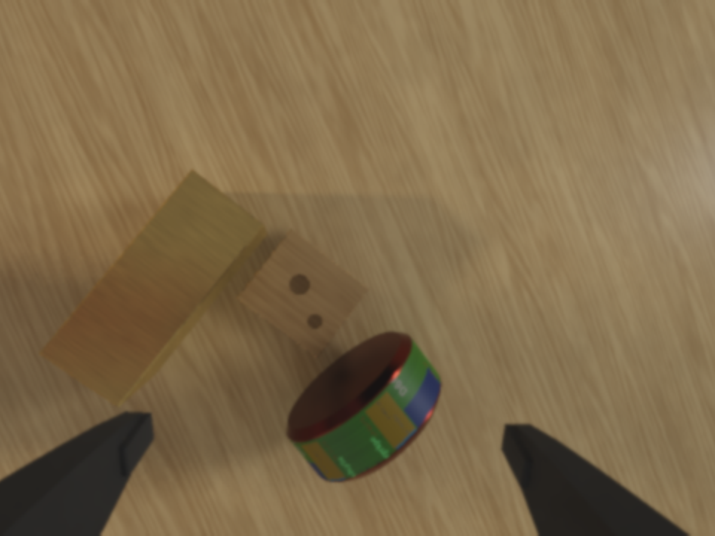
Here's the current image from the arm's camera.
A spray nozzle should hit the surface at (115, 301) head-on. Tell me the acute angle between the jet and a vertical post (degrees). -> 0
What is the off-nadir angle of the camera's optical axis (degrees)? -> 10
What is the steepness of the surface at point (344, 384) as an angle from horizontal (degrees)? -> 90
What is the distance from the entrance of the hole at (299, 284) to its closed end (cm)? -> 0.6
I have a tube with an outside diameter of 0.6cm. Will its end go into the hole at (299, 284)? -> yep
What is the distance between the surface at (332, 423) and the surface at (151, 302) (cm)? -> 10.0
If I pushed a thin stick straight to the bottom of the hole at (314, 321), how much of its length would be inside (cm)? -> 0.4
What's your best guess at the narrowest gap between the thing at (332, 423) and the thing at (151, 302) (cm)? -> 7.3
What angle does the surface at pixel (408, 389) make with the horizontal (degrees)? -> 31
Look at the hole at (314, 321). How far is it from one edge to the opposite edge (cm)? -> 0.9
